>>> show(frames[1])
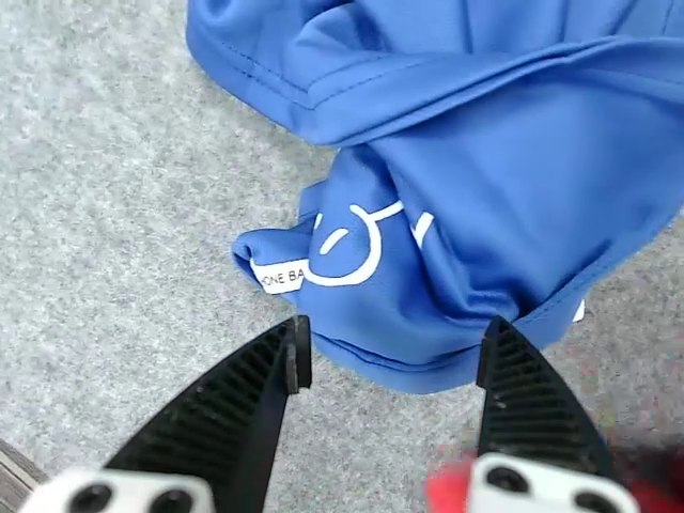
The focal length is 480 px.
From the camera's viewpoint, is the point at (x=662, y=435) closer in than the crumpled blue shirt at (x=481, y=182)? no
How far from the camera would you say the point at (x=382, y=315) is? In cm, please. 14.6
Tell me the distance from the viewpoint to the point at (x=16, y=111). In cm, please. 20.8
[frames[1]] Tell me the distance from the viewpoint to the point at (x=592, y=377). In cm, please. 23.5
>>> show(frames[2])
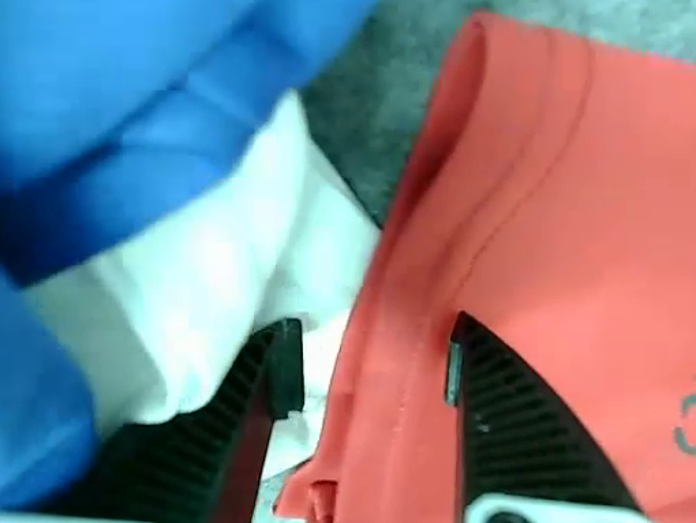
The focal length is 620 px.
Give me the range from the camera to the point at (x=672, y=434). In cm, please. 15.4
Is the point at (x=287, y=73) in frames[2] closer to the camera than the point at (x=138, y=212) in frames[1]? yes
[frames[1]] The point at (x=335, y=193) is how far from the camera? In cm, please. 15.7
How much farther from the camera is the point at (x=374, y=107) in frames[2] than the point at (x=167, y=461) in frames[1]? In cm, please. 4.3
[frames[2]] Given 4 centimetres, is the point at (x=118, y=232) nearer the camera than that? no
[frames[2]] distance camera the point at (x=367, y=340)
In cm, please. 13.8
